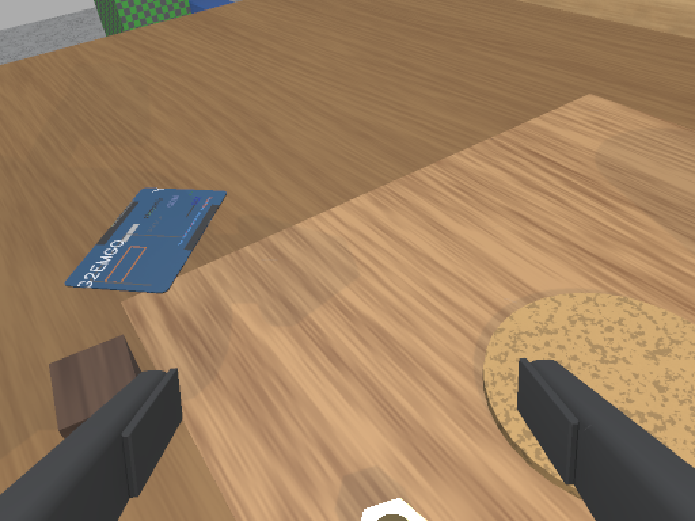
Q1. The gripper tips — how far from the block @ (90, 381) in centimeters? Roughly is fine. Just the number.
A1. 11

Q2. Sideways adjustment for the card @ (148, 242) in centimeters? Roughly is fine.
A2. left 10

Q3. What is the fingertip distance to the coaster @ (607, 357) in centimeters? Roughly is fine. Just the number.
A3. 13

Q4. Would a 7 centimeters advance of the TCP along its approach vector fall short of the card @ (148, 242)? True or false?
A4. True.

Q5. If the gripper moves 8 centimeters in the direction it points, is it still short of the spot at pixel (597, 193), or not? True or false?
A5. True.

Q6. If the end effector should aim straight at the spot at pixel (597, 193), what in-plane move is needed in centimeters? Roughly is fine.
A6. right 13; up 2

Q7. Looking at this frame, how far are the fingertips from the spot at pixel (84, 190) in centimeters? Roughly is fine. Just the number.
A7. 28

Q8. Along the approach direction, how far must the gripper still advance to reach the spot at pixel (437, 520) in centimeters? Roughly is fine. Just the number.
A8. 4

